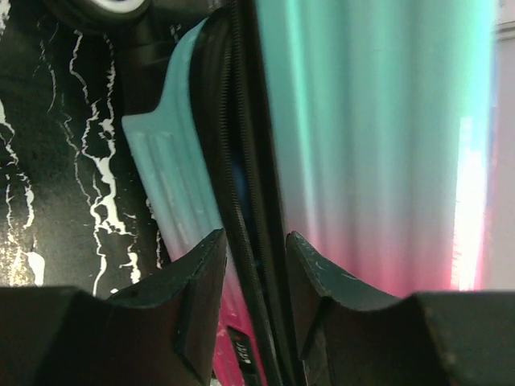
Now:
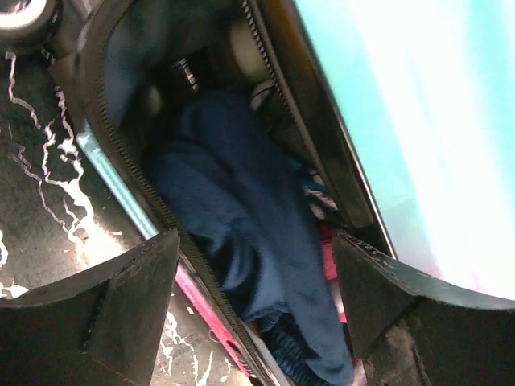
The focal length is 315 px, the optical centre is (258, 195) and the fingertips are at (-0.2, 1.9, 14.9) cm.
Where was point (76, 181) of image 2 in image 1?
[107, 159]
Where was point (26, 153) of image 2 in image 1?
[71, 123]
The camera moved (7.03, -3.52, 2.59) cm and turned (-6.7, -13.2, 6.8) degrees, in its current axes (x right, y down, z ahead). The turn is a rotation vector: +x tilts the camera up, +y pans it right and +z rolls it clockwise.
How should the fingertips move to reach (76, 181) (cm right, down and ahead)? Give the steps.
In image 1: (107, 159)
Lens distortion: small
Without the rotation = (107, 159) rotated by (6.7, 13.2, -6.8) degrees = (182, 138)
Parallax in x = 182 − 76 = 106 px
Pixels from centre = 182 − 258 = -76 px
Depth = (focal length × move right − pixels from centre × move ahead) ÷ parallax = (315 × 7.03 − (-76) × 2.59) ÷ 106 = (2214.45 − (-196.84)) ÷ 106 = 2411.29 ÷ 106 = 22.7 cm
Right of the camera ≈ -13.3 cm
Down from the camera ≈ -1.1 cm
From the fingertips = (right, down, depth) − fingertips = (-13.3, -1.1, 22.7) − (-0.2, 1.9, 14.9) = (-13.1, -3.0, 7.8) cm
Would closing now pinch that exact spot? no
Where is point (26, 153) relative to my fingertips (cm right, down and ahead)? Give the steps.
In image 1: (71, 123)
Lens distortion: small
Without the rotation = (71, 123) rotated by (6.7, 13.2, -6.8) degrees = (146, 110)
Parallax in x = 146 − 26 = 120 px
Pixels from centre = 146 − 258 = -112 px
Depth = (focal length × move right − pixels from centre × move ahead) ÷ parallax = (315 × 7.03 − (-112) × 2.59) ÷ 120 = (2214.45 − (-290.08)) ÷ 120 = 2504.53 ÷ 120 = 20.9 cm
Right of the camera ≈ -15.7 cm
Down from the camera ≈ -2.9 cm
From the fingertips = (right, down, depth) − fingertips = (-15.7, -2.9, 20.9) − (-0.2, 1.9, 14.9) = (-15.5, -4.8, 6.0) cm
Would closing now pinch that exact spot? no
